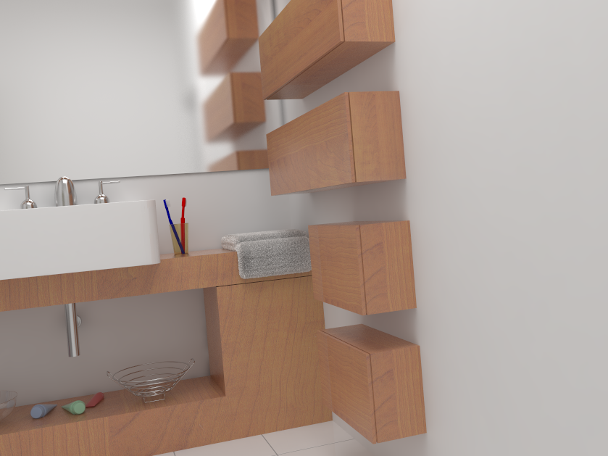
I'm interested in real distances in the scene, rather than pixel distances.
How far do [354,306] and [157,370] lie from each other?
1253mm

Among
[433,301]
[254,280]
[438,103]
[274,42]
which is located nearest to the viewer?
[438,103]

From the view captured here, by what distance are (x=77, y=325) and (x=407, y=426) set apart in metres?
1.38

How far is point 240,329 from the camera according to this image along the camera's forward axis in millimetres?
2466

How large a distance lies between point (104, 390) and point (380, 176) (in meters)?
1.59

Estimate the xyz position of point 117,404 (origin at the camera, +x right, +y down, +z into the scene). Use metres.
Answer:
(-0.71, 0.67, 2.47)

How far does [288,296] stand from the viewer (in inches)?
99.3

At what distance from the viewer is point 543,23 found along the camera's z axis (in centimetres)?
119

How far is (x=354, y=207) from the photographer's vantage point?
2.16 meters

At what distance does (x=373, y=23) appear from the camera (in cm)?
175

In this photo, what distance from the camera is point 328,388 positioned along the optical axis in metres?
2.07

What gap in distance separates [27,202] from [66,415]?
812 millimetres

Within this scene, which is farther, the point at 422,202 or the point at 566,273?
the point at 422,202

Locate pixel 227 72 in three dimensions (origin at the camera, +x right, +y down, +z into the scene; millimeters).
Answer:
(-332, -678, 2798)

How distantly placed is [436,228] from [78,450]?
1.52 m

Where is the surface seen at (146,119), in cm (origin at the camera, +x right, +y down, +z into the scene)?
(-66, -45, 269)

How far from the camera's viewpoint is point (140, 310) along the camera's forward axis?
8.86 ft

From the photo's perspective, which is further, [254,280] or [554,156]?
[254,280]

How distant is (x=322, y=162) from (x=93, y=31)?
1.30 metres

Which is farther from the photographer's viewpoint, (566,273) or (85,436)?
(85,436)

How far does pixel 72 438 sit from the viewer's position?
2.29 meters

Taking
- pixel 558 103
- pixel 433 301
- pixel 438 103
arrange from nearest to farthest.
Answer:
pixel 558 103
pixel 438 103
pixel 433 301

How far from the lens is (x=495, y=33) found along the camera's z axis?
133 centimetres
